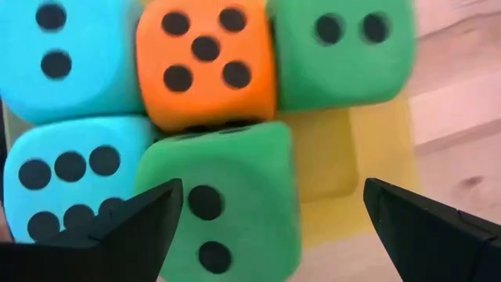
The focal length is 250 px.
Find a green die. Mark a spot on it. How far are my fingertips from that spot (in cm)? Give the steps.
Where the fingertips would meet: at (276, 187), depth ≈ 11.0 cm
Green die: at (345, 39), depth ≈ 14.0 cm
Forward = object depth − fingertip depth = 14.0 − 11.0 = 3.0 cm
Right of the fingertips ≈ 4.1 cm
Down from the fingertips ≈ -7.6 cm
Distance = √(forward² + right² + down²) = √(3.0² + 4.1² + (-7.6)²) = 9.1 cm
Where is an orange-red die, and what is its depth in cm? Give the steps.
Position in the image: (206, 59)
Edge pixels: (138, 68), (273, 56)
Span in the image = √((273 − 138)² + (68 − 56)²) = 136 px
Real span ≈ 7.5 cm
Depth = focal length × real span ÷ span in the image = 250 × 7.5 ÷ 136 = 13.8 cm
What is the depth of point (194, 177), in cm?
11.7
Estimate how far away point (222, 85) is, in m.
0.140
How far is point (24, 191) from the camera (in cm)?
13.3
